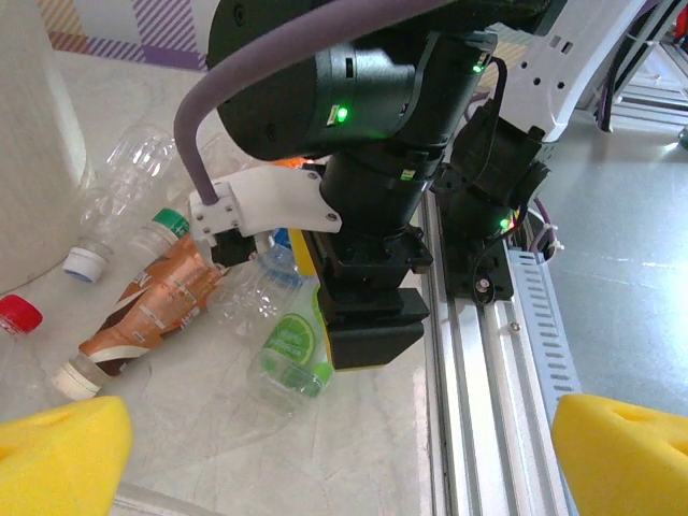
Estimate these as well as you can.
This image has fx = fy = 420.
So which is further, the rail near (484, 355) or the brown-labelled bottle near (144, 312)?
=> the rail
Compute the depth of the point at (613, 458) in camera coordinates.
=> 7.5 cm
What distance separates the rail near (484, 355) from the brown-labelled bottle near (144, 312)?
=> 29.9 cm
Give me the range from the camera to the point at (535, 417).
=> 36.2 cm
